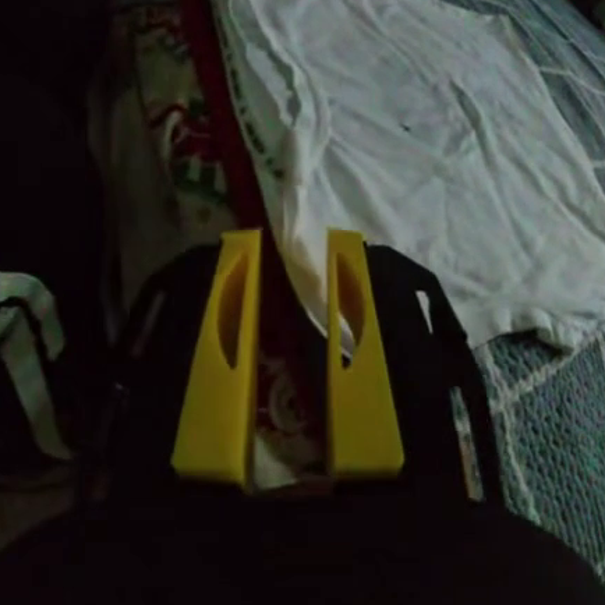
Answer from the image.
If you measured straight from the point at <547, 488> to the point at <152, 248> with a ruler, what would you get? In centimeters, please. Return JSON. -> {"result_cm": 30.9}
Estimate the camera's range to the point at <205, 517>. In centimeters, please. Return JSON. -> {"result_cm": 5.3}
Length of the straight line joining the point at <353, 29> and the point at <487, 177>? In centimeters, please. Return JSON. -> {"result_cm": 19.3}
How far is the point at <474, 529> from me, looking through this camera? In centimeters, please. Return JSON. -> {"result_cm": 5.1}
